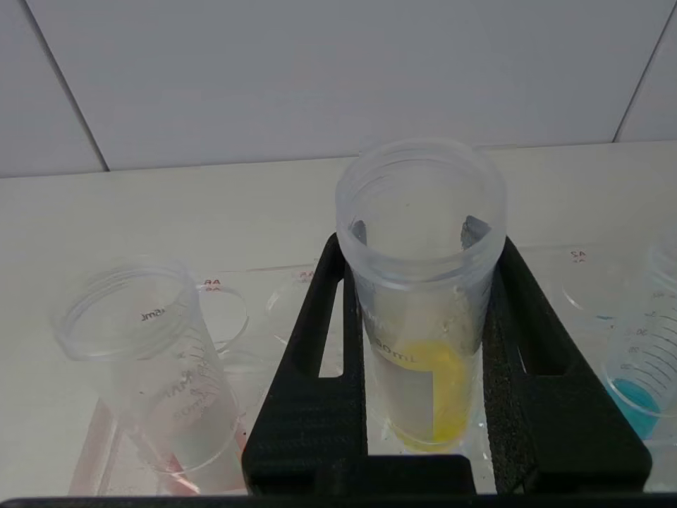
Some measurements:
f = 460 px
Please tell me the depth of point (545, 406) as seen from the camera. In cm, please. Point (545, 406) sits about 6.9cm away.
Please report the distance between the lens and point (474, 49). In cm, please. 28.4cm, roughly.
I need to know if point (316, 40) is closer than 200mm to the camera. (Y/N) N
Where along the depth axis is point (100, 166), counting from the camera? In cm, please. Somewhere near 35.3cm.
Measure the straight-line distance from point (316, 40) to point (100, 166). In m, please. It's about 0.191m.
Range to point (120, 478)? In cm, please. Depth: 20.5cm.
